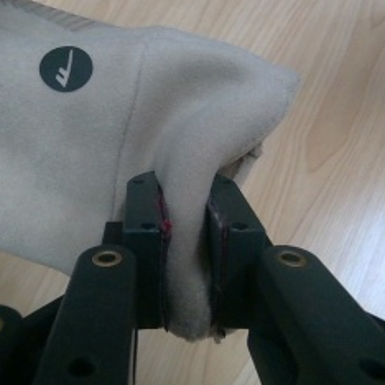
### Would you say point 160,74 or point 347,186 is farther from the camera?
point 347,186

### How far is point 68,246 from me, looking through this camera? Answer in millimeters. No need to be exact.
98

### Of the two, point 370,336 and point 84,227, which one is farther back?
point 84,227

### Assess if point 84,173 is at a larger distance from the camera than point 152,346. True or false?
false

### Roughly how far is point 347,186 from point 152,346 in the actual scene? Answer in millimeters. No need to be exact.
149

